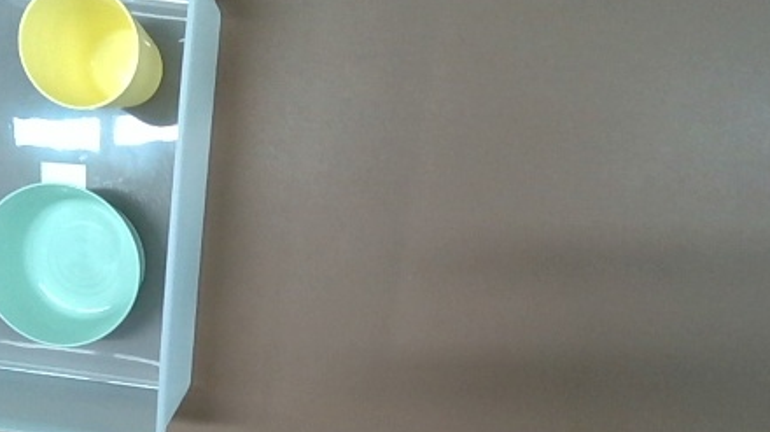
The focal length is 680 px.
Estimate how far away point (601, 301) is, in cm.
52.4
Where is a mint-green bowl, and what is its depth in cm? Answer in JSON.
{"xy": [60, 263], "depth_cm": 53.1}
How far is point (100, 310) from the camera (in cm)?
53.5
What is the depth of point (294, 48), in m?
0.498
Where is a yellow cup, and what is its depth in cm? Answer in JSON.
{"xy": [84, 44], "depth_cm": 48.0}
